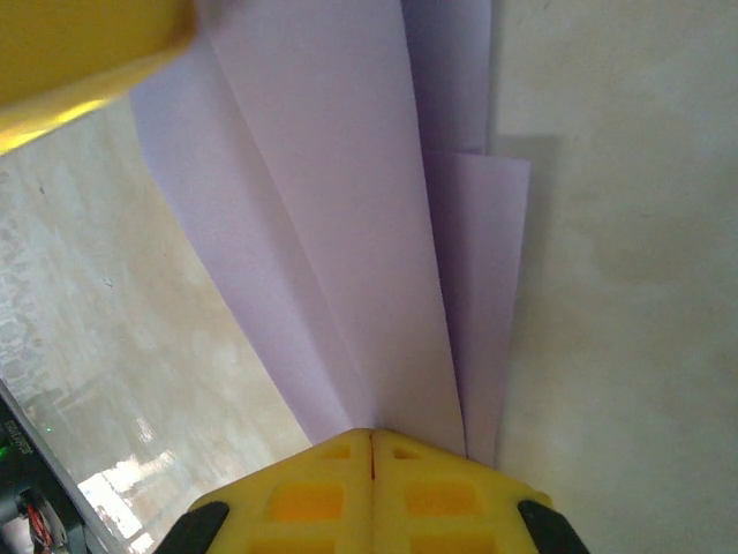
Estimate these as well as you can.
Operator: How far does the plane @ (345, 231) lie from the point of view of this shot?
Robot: 82 millimeters
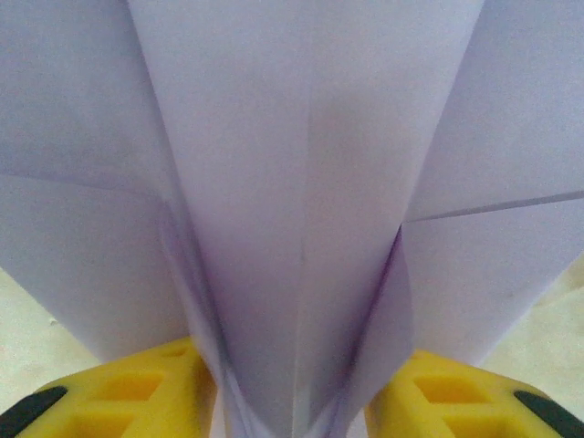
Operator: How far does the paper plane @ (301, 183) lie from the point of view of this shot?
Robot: 75 millimeters
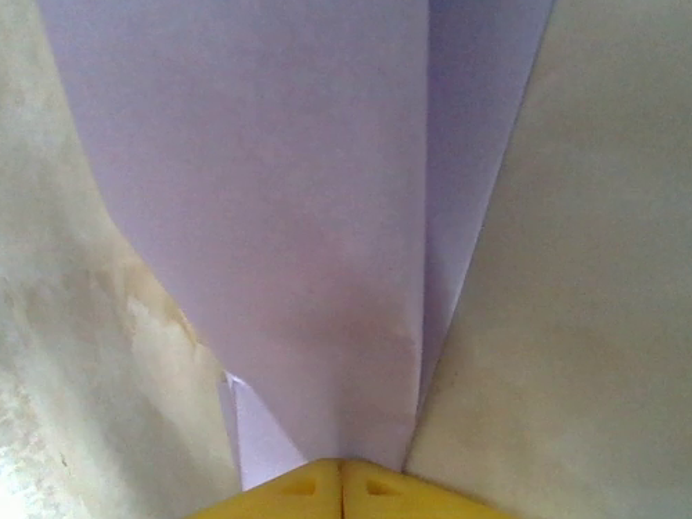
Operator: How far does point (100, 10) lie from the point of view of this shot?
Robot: 108 millimeters
